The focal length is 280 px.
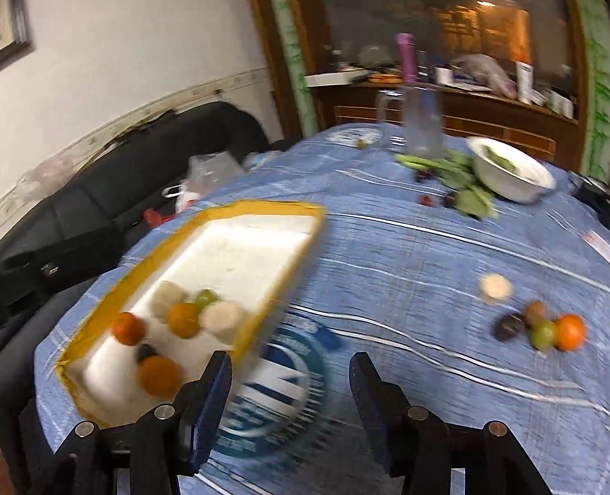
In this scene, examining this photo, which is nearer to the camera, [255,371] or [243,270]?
[255,371]

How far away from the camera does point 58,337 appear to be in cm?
24.4

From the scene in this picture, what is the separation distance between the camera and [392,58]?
108.7cm

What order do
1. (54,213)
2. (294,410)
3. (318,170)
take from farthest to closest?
(54,213) > (318,170) > (294,410)

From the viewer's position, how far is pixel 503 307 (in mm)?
212

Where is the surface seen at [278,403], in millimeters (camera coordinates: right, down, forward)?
(-18, 113, 182)

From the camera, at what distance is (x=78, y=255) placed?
0.078 metres

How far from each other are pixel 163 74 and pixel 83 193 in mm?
740

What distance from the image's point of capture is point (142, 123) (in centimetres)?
106.7

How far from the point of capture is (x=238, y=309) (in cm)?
22.4

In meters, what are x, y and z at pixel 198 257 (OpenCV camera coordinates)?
(-0.137, 0.011, 0.347)

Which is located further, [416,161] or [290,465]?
[416,161]

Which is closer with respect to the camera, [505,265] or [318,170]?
[505,265]

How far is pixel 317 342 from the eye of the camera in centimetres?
22.3

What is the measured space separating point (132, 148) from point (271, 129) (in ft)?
3.155

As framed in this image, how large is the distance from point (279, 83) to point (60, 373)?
160.2 centimetres

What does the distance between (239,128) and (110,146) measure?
0.619 metres

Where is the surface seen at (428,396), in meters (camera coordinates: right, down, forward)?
(0.090, 0.102, 0.166)

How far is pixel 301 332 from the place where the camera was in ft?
0.764

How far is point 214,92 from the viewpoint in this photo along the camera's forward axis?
1.190 m

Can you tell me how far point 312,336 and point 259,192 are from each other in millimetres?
279

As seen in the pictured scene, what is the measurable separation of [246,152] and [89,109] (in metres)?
0.793

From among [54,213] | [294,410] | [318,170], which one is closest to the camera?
[294,410]
